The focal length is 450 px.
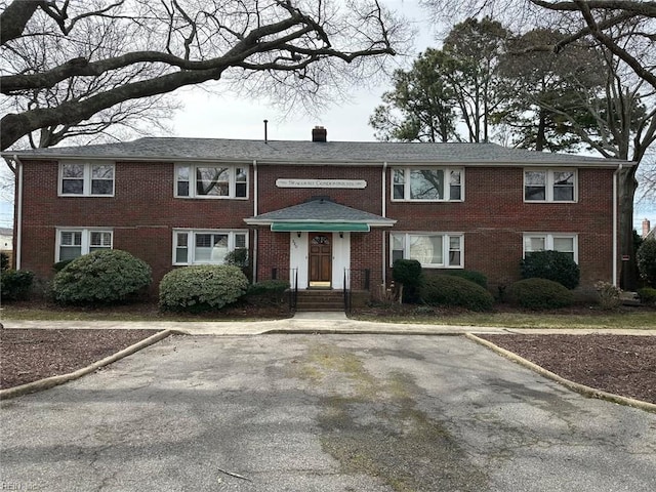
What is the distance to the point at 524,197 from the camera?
17.7m

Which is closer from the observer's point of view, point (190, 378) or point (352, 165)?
point (190, 378)

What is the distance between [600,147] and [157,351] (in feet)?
92.2

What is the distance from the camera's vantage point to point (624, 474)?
379cm

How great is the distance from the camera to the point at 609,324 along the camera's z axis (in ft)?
42.5

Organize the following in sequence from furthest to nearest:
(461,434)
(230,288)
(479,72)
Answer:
(479,72), (230,288), (461,434)

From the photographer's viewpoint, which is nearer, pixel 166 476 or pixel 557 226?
pixel 166 476

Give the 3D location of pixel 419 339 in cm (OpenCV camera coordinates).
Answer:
(212, 217, 1048)

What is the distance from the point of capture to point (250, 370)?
7.24 meters

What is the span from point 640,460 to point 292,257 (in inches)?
528

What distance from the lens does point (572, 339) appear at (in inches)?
398

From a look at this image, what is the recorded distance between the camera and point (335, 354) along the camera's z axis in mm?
8562

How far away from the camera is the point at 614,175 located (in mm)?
17672

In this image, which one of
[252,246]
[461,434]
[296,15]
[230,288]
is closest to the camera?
[461,434]

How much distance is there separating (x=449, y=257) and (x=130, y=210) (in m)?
12.3

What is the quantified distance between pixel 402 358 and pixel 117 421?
16.7 ft

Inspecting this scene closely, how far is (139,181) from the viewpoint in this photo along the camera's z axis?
1731 cm

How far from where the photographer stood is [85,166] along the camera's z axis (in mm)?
17359

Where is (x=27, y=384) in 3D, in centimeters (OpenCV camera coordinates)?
(-387, 179, 584)

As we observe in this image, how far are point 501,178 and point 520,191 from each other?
86cm

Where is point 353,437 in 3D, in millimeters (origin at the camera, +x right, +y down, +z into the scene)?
(249, 1895, 4496)

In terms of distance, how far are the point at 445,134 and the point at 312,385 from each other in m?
31.2

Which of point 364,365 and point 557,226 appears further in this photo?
point 557,226
